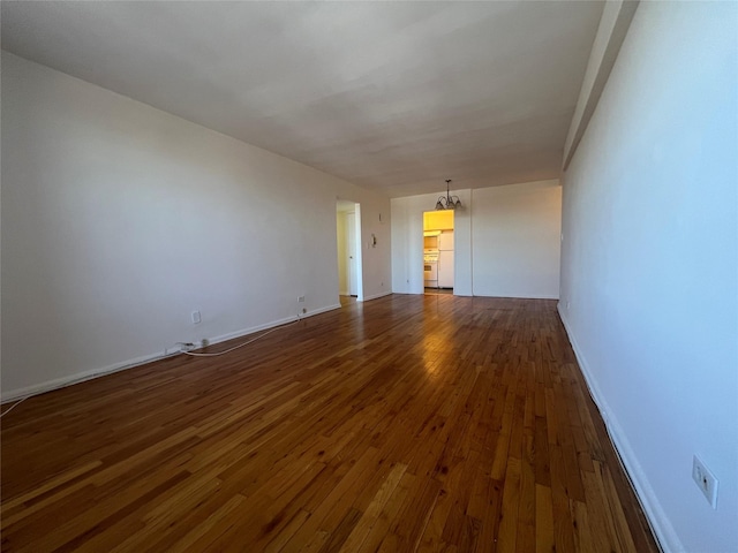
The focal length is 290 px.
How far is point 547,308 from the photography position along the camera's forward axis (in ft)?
17.9

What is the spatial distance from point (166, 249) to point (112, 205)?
0.58 m

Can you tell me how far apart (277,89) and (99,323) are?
2630 mm

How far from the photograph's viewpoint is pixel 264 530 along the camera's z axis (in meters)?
1.11

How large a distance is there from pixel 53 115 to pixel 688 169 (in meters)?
3.94

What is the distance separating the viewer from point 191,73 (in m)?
2.37

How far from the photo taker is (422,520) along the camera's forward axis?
113 centimetres

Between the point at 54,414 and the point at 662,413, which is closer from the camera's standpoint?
the point at 662,413

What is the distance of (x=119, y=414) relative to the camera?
6.56 feet

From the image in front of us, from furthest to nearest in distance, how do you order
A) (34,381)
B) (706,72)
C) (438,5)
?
(34,381), (438,5), (706,72)

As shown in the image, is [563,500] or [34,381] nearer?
[563,500]

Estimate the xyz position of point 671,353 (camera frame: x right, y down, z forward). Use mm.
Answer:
(1075, 272, 1038)

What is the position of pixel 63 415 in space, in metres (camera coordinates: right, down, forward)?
(-2.07, 0.94, 1.99)

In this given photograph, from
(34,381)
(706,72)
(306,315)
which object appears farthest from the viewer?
(306,315)

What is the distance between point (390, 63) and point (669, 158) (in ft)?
6.41

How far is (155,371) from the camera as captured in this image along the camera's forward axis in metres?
2.74

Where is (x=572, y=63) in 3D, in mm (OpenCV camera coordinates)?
(1603, -1676, 2303)

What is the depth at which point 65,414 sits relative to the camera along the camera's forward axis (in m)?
2.00

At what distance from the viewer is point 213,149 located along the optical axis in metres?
3.51

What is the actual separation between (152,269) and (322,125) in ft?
7.75

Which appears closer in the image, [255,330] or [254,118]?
[254,118]

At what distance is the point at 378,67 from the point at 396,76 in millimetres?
195

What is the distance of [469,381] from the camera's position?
2.36 meters
